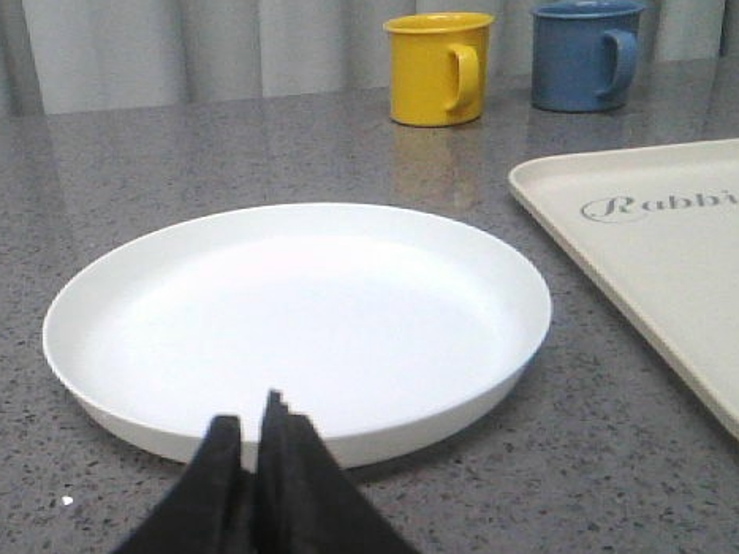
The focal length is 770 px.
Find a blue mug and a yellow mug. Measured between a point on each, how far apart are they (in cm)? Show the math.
Blue mug: at (586, 54), depth ~ 53.9 cm
Yellow mug: at (440, 67), depth ~ 53.6 cm
Difference in the image plane ~ 10.1 cm
Depth difference = 53.9 - 53.6 = 0.3 cm
Straight-line distance = sqrt(difference in the image plane**2 + depth difference**2) = sqrt(10.1**2 + 0.3**2) = 10.1 cm
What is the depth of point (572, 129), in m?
0.525
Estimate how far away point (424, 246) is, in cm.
34.2
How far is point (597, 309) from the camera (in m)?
0.299
